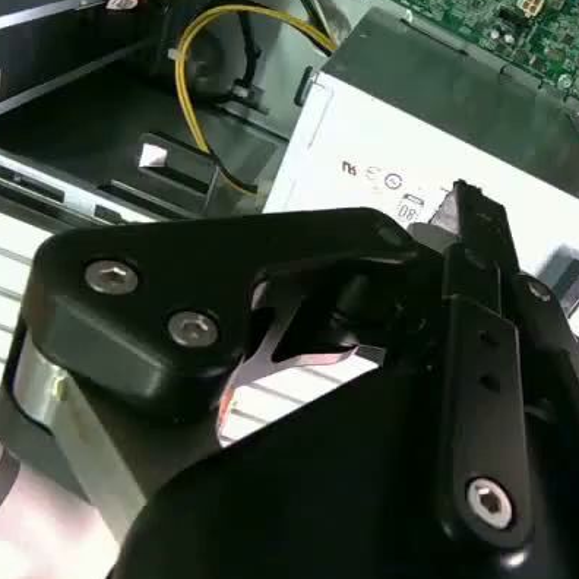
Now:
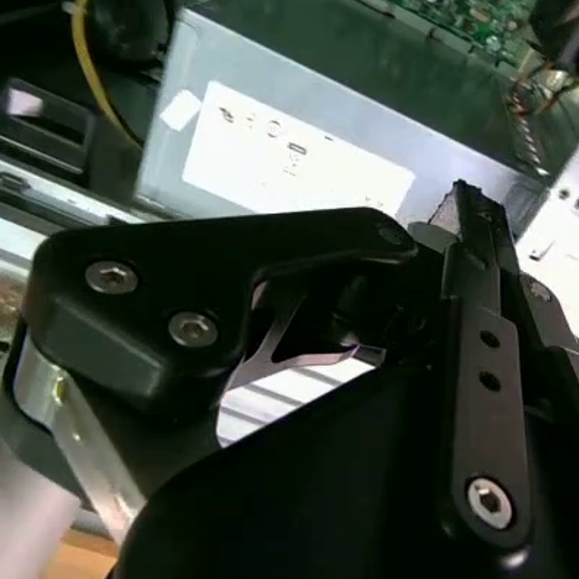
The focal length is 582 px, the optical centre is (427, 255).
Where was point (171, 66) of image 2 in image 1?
[301, 124]
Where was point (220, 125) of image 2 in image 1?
[343, 177]
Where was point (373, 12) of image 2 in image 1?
[449, 50]
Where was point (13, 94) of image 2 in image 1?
[145, 147]
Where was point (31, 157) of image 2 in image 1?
[156, 205]
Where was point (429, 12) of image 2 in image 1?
[504, 51]
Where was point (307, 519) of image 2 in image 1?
on the gripper
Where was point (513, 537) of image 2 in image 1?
on the gripper
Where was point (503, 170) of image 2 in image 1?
out of view
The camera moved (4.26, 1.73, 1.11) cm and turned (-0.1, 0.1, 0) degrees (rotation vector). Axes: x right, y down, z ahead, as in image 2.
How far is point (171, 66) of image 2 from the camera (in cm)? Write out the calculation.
Same point in image 1: (301, 124)
Lens distortion: small
With the camera's turn undone = (301, 124) rotated by (0.1, -0.1, 0) degrees = (300, 123)
Disparity in x = 300 − 171 = 129 px
Pixels from centre = 300 − 427 = -127 px
Depth = (focal length × move right − pixels from centre × move ahead) ÷ disparity = (582 × 4.26 − (-127) × 1.11) ÷ 129 = (2479.32 − (-140.97)) ÷ 129 = 2620.29 ÷ 129 = 20.3 cm
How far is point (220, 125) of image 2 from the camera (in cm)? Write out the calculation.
Same point in image 1: (343, 177)
Lens distortion: small
With the camera's turn undone = (343, 177) rotated by (0.1, -0.1, 0) degrees = (342, 176)
Disparity in x = 342 − 220 = 122 px
Pixels from centre = 342 − 427 = -85 px
Depth = (focal length × move right − pixels from centre × move ahead) ÷ disparity = (582 × 4.26 − (-85) × 1.11) ÷ 122 = (2479.32 − (-94.35)) ÷ 122 = 2573.67 ÷ 122 = 21.1 cm
